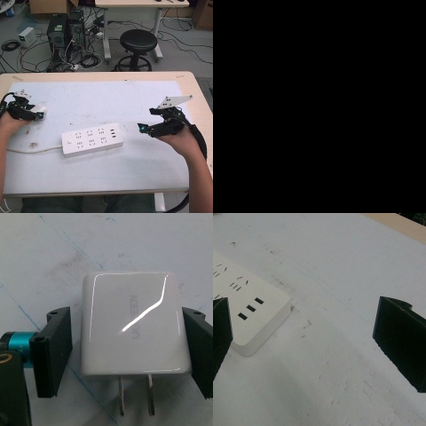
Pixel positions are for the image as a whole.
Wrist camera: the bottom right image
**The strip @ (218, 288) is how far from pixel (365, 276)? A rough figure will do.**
About 0.21 m.

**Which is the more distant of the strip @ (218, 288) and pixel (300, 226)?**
Pixel (300, 226).

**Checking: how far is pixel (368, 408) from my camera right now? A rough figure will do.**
About 0.20 m.

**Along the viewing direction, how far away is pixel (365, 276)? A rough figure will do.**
About 0.31 m.

